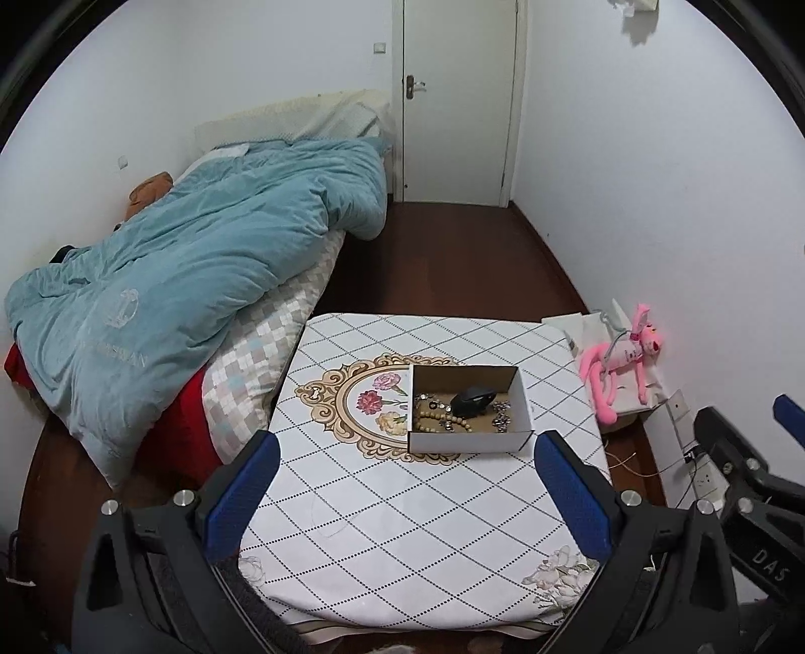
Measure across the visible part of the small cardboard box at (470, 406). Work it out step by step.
Actual size ≈ 13.8 cm
Endpoints: (470, 365), (470, 453)
Size in pixels = 453 − 365 = 88 px
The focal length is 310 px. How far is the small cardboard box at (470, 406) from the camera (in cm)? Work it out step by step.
Distance = focal length × actual size / size in pixels = 310 × 13.8 / 88 = 48.6 cm
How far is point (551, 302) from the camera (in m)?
1.435
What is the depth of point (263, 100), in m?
1.587
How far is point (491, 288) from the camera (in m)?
1.501
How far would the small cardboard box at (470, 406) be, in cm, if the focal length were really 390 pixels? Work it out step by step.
Distance = focal length × actual size / size in pixels = 390 × 13.8 / 88 = 61.2 cm
